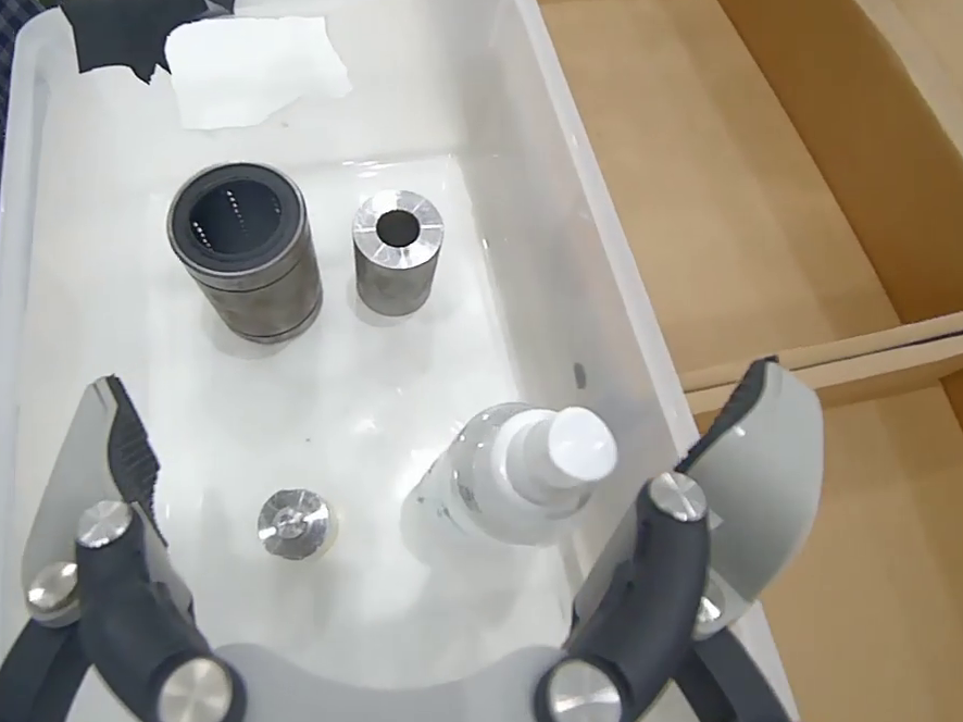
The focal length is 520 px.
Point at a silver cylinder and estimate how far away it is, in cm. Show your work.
Location: (236, 226)
Edges: (223, 166), (267, 342)
Span in pixels = √((267 − 223)² + (342 − 166)²) = 181 px
Physical span ≈ 7.8 cm
Depth = focal length × physical span ÷ span in pixels = 520 × 7.8 ÷ 181 = 22.4 cm
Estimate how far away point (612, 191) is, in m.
0.29
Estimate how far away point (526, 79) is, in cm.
20.4
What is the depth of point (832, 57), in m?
0.28
